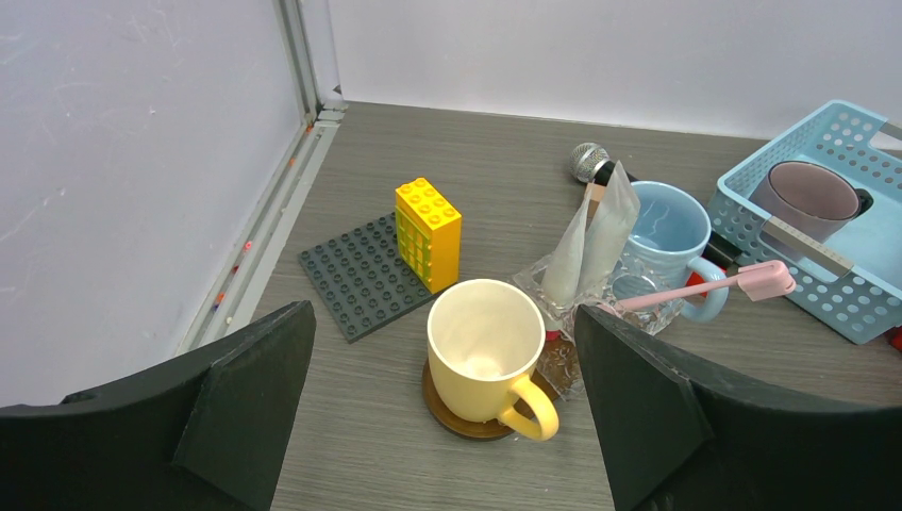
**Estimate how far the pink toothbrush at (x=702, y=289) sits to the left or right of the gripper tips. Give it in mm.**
right 182

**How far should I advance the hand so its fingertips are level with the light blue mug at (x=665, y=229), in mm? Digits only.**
235

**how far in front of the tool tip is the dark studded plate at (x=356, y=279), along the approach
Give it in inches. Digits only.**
8.3

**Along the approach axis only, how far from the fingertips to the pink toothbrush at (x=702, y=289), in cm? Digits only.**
10.9

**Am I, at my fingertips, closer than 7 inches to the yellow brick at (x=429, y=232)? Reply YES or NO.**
NO

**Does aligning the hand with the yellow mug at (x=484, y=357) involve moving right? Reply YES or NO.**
YES

